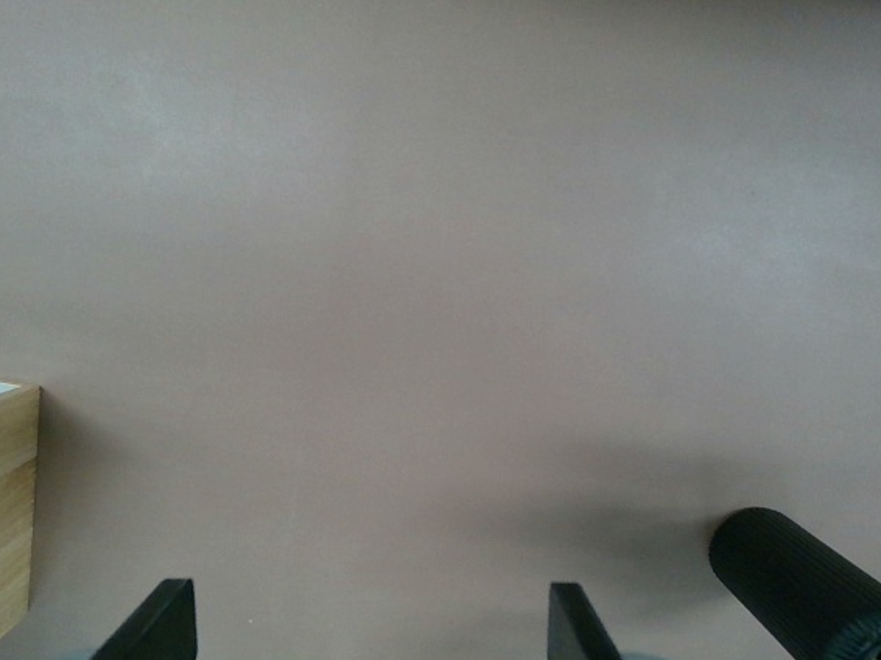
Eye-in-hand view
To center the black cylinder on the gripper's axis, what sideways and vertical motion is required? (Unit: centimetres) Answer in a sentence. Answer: The sideways and vertical offset from the gripper's axis to the black cylinder is 32.3 centimetres right and 15.2 centimetres down.
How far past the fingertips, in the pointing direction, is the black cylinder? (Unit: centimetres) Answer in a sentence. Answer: For the fingertips to be even with the black cylinder, the arm must advance 26.0 centimetres.
